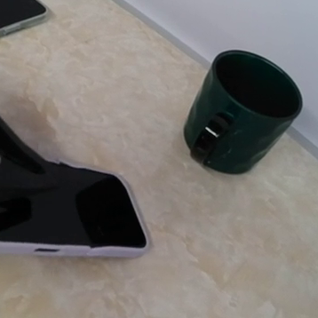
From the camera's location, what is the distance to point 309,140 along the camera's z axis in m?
0.54

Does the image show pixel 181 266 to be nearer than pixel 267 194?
Yes

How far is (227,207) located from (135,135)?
109 mm

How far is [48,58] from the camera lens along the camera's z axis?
45.9cm

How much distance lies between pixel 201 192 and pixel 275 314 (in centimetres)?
12.5

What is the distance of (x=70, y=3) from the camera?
21.16 inches

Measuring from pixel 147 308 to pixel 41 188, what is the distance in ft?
0.41

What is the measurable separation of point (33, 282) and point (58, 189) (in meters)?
0.07

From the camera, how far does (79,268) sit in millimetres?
325

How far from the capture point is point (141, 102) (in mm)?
462

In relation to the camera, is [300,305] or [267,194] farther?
[267,194]

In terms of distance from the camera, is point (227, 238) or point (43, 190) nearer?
point (43, 190)

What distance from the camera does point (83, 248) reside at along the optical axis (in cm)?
29.4

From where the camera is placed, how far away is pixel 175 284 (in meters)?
0.34

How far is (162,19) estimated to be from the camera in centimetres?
57.6

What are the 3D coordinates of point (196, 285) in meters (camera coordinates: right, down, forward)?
(0.031, 0.099, 0.350)

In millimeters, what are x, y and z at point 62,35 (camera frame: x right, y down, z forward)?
(-107, -140, 493)

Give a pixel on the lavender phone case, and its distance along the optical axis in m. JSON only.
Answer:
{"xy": [60, 219], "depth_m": 0.295}
